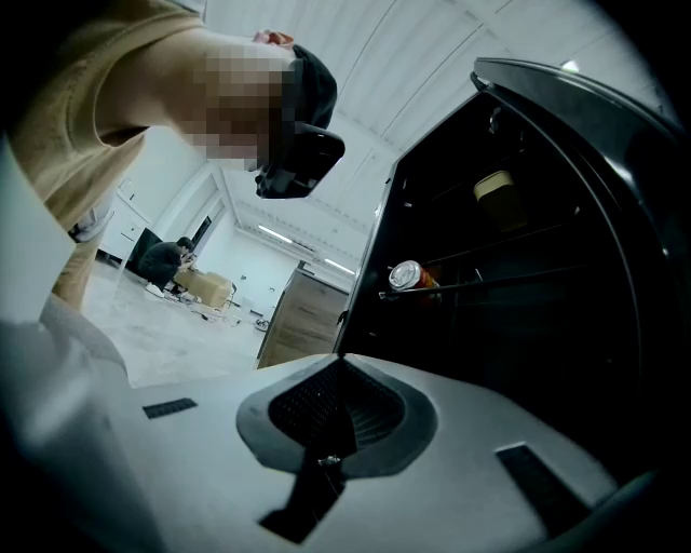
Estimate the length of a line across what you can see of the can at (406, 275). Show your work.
Actual size ≈ 7.0 cm
Endpoints: (388, 277), (429, 273)
Apparent size = √((429 − 388)² + (277 − 273)²) = 41 px
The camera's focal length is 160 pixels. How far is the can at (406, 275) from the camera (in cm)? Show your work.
Distance from the camera = focal length × actual size ÷ apparent size = 160 × 7.0 ÷ 41 = 27.3 cm
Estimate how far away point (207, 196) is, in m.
1.835
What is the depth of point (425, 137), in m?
0.335
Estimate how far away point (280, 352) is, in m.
0.685
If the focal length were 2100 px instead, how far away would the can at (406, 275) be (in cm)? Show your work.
Distance from the camera = focal length × actual size ÷ apparent size = 2100 × 7.0 ÷ 41 = 358.5 cm
